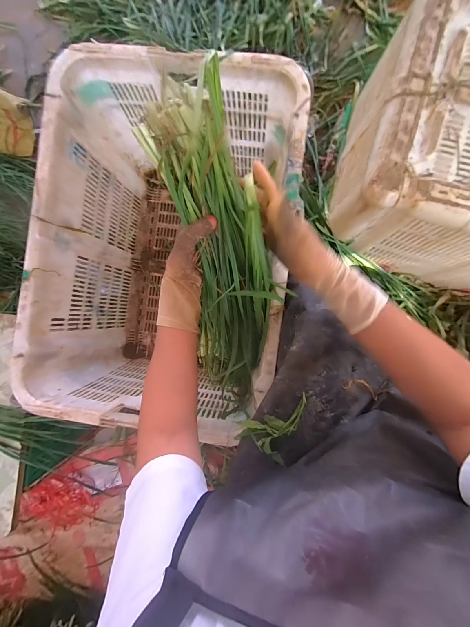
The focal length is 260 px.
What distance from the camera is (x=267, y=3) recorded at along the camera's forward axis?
0.759 metres

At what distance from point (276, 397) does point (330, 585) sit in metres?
0.221

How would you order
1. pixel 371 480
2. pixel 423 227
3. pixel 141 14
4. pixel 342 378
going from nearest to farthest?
pixel 371 480, pixel 342 378, pixel 423 227, pixel 141 14

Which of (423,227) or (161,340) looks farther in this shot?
(423,227)

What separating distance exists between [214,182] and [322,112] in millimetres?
723

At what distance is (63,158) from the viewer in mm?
513

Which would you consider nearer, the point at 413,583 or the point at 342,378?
the point at 413,583

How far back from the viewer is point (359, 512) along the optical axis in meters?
0.232

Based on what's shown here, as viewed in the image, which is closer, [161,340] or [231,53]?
[161,340]

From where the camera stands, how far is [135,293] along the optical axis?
0.847m

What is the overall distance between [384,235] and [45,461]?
0.888 metres

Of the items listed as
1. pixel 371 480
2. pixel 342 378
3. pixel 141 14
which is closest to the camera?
pixel 371 480

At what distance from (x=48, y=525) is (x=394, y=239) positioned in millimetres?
1281

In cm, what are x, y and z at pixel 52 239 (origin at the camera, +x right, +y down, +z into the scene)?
(-35.0, -14.3, 50.7)

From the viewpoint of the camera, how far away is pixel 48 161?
1.584 ft

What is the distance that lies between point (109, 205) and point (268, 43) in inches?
26.43

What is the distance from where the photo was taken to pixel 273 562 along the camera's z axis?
19.7cm

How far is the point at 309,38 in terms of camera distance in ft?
2.630

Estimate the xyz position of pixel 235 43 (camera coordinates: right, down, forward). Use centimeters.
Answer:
(0.2, -78.4, 76.8)

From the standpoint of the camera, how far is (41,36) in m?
0.894

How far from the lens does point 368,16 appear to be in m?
0.793

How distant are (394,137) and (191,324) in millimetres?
457

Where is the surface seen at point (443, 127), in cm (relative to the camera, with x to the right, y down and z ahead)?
(34.8, -31.0, 44.2)
